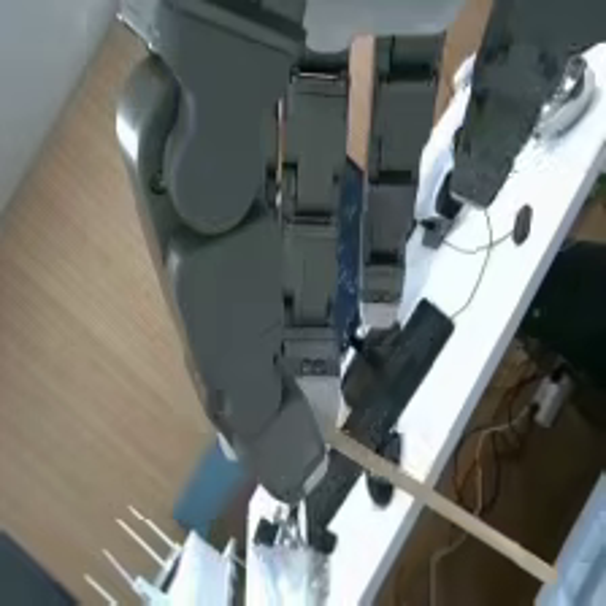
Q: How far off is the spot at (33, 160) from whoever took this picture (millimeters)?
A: 2468
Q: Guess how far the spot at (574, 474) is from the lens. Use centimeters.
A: 113.0
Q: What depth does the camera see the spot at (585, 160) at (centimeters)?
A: 59.4
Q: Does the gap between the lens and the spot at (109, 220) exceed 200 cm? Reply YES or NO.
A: YES
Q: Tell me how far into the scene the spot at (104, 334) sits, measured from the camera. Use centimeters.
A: 257.3
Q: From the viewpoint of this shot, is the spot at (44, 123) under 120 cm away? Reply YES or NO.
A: NO
